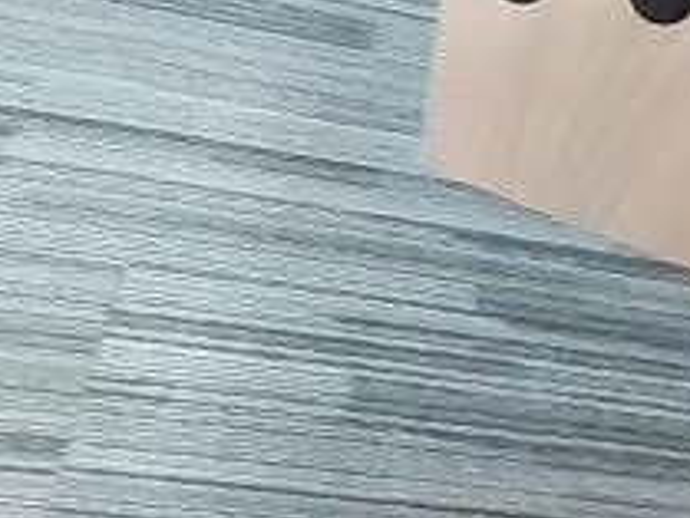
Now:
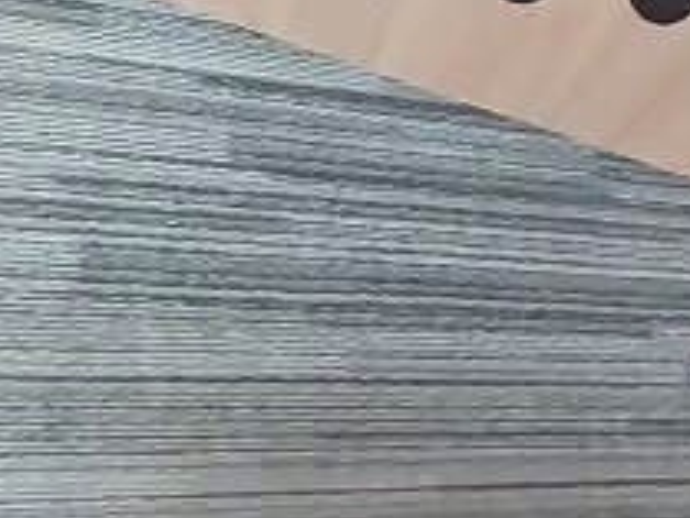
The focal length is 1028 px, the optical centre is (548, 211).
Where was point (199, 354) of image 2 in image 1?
[439, 484]
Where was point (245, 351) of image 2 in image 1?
[478, 485]
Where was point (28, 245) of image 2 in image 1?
[309, 375]
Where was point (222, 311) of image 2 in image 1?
[461, 446]
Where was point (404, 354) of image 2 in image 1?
[618, 503]
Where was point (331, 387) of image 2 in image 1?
out of view
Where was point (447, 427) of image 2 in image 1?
out of view
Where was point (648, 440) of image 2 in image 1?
out of view
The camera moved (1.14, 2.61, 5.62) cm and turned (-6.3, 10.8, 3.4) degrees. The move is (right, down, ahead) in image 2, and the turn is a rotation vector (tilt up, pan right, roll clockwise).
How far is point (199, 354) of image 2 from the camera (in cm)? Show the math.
Same point in image 1: (439, 484)
Lens distortion: small
Without the rotation = (439, 484) rotated by (6.3, -10.8, -3.4) degrees = (255, 385)
Shift in x = 255 - 199 = 56 px
Pixels from centre = 255 - 548 = -293 px
Depth = (focal length * move right - pixels from centre * move ahead) / shift = (1028 * 1.14 - (-293) * 5.62) / 56 = (1171.92 - (-1646.66)) / 56 = 2818.58 / 56 = 50.3 cm
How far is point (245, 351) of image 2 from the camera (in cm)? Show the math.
Same point in image 1: (478, 485)
Lens distortion: small
Without the rotation = (478, 485) rotated by (6.3, -10.8, -3.4) degrees = (296, 382)
Shift in x = 296 - 245 = 51 px
Pixels from centre = 296 - 548 = -252 px
Depth = (focal length * move right - pixels from centre * move ahead) / shift = (1028 * 1.14 - (-252) * 5.62) / 51 = (1171.92 - (-1416.24)) / 51 = 2588.16 / 51 = 50.7 cm
